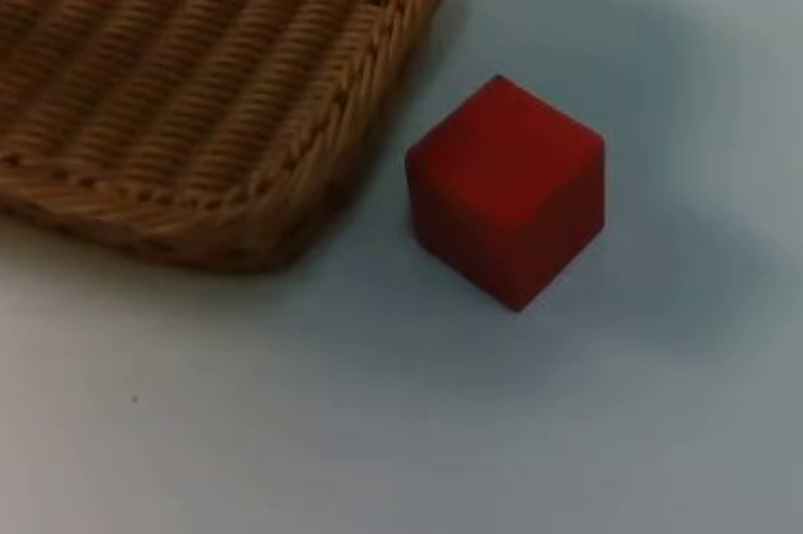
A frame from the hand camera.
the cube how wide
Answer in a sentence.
To grasp the cube, the gripper must open about 6.8 cm.
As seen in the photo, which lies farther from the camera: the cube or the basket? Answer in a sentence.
Of the cube and the basket, the more remote from the camera is the basket.
